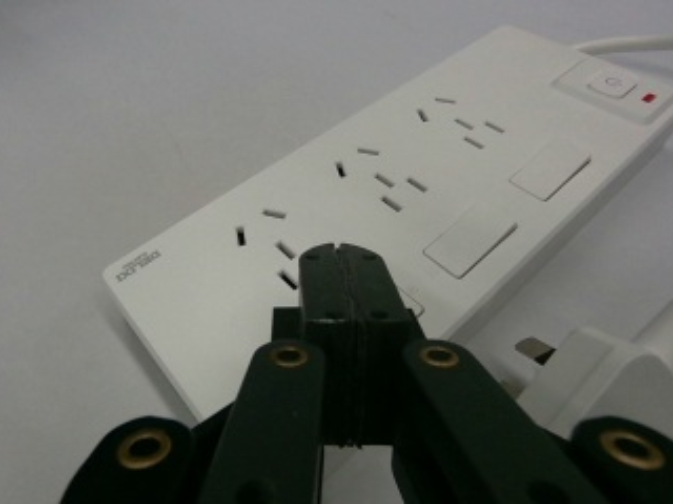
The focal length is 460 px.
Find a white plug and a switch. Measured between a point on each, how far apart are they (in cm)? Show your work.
White plug: at (606, 374), depth ≈ 9.4 cm
Switch: at (482, 227), depth ≈ 13.9 cm
Offset in the image plane ≈ 3.4 cm
Depth offset = 13.9 - 9.4 = 4.5 cm
Straight-line distance = √(offset in the image plane² + depth offset²) = √(3.4² + 4.5²) = 5.6 cm
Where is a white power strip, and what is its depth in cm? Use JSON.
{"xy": [457, 179], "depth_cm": 15.3}
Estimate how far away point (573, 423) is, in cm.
9.3
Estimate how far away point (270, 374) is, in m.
0.068
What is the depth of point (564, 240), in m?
0.154
